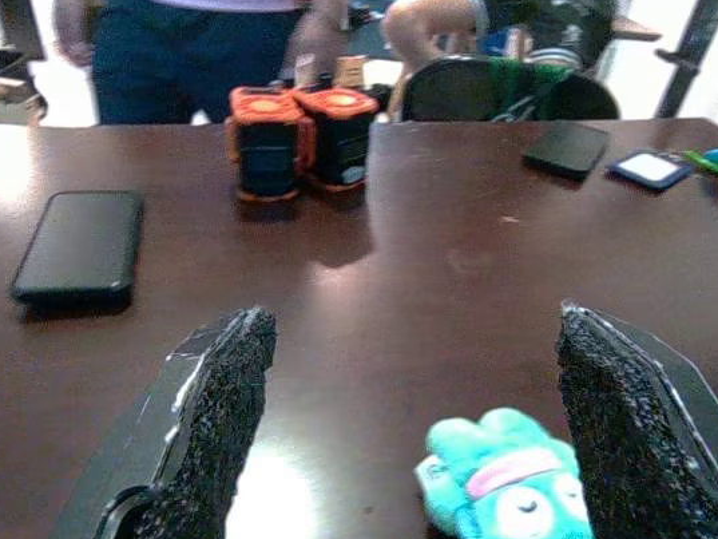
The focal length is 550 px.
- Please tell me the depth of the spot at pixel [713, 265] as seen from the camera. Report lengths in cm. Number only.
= 49.4
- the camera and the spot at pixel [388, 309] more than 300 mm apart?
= Yes.
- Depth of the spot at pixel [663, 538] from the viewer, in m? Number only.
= 0.071
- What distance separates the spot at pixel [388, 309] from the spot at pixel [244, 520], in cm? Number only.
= 18.6
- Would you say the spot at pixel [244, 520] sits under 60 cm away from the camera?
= Yes.
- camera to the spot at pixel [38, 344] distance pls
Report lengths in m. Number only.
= 0.343
